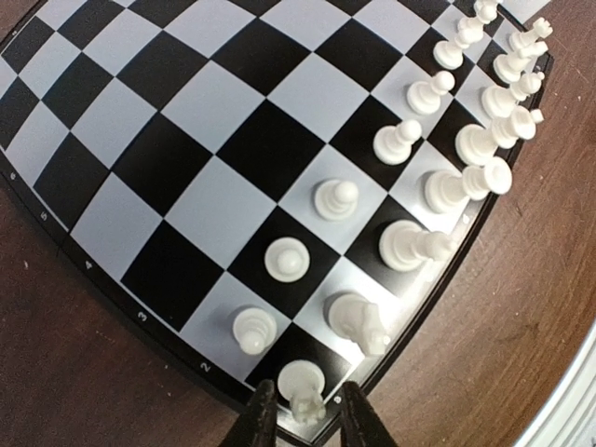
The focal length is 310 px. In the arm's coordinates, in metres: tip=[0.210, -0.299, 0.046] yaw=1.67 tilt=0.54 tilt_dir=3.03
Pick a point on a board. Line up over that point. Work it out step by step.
Board: pixel (172, 134)
Where the gripper would land: (304, 379)
Error right in the picture ~ -0.054 m
Error up in the picture ~ 0.094 m
Picture right, in the arm's axes = (cos(yaw), sin(yaw)) = (cos(1.67), sin(1.67)) = (-0.099, 0.995)
Picture up, in the arm's axes = (-sin(yaw), cos(yaw)) = (-0.995, -0.099)
Move = error right * picture right + error up * picture up = -0.054 * (-0.099, 0.995) + 0.094 * (-0.995, -0.099) = (-0.088, -0.063) m
New position = tip + move = (0.210, -0.299) + (-0.088, -0.063) = (0.122, -0.362) m
Distance to move = sqrt((-0.088)**2 + (-0.063)**2) = 0.108 m
Lined up to begin with (within 0.02 m)? 0.108 >= 0.02, so no
